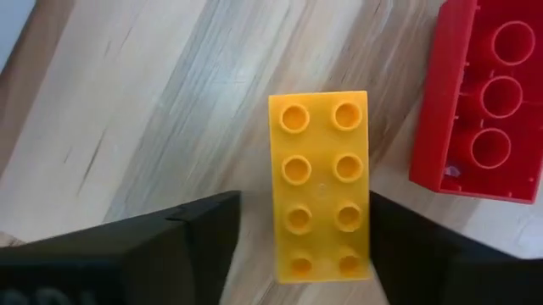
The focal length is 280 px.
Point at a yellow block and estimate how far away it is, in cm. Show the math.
Pixel: (321, 186)
Edges: (317, 93), (325, 281)
Size in the image = sqrt((325 - 317)^2 + (281 - 93)^2) = 188 px
Real size ≈ 6.1 cm
Depth = focal length * real size / size in the image = 280 * 6.1 / 188 = 9.1 cm
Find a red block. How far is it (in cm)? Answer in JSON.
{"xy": [479, 102], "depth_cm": 8.4}
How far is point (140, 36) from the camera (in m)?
0.10
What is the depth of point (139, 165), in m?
0.11
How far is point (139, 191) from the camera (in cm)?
10.9
